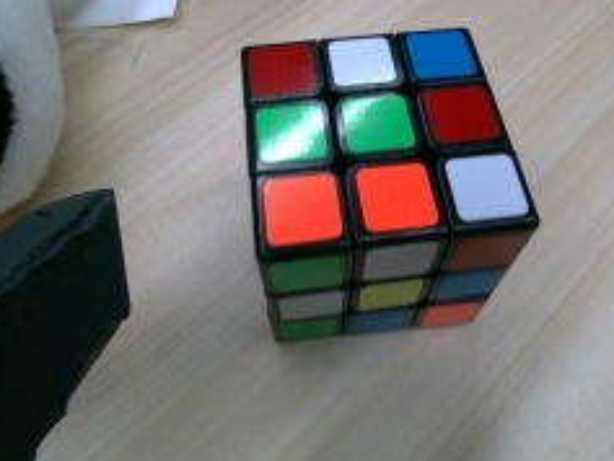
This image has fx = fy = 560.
longest extent of the puzzle cube	76 mm
true width of the puzzle cube	54 mm
